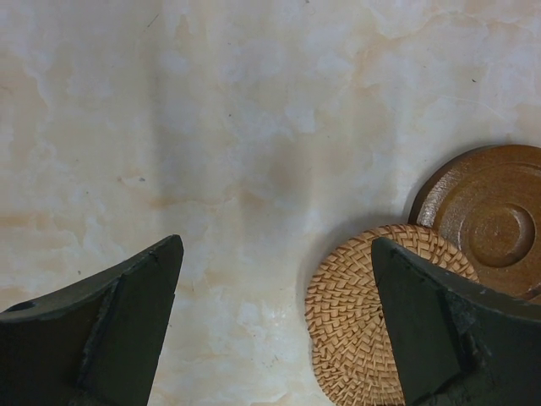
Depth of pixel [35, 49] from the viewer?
approximately 194 mm
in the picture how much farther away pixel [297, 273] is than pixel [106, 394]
approximately 130 mm
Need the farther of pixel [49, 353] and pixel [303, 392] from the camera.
pixel [303, 392]
